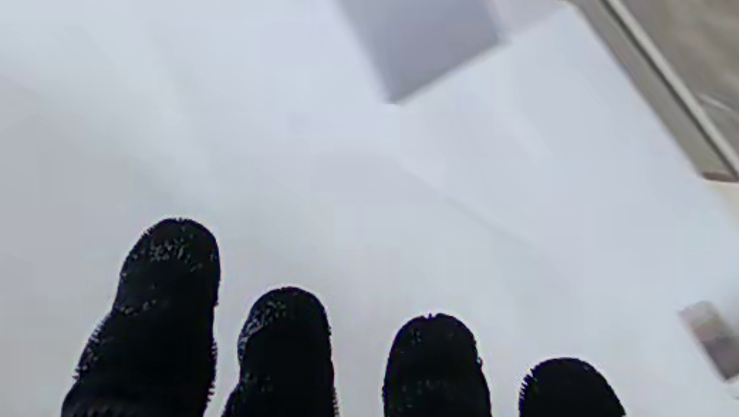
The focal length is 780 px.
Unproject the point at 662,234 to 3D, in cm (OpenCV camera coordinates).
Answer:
(17.7, 1.4, 52.5)

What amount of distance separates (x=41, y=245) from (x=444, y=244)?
0.303 m

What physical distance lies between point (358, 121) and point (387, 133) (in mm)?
22

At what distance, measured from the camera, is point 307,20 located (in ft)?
1.882

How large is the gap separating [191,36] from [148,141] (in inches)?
3.51

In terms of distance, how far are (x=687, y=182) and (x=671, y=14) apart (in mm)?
159

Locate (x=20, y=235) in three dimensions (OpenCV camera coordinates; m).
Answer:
(-0.275, 0.023, 0.580)

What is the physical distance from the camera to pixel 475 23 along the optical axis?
0.168 m

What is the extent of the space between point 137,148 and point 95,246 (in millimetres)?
81

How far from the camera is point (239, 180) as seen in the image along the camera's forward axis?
563 mm

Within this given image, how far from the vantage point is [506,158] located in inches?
21.33

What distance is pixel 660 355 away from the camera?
513 millimetres

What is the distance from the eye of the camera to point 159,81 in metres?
0.584

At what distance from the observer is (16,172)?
0.590m

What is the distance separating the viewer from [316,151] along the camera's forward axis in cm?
55.9

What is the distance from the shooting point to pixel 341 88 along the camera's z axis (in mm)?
564

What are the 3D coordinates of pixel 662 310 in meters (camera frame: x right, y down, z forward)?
(0.173, 0.060, 0.518)

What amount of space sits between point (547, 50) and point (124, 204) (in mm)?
322
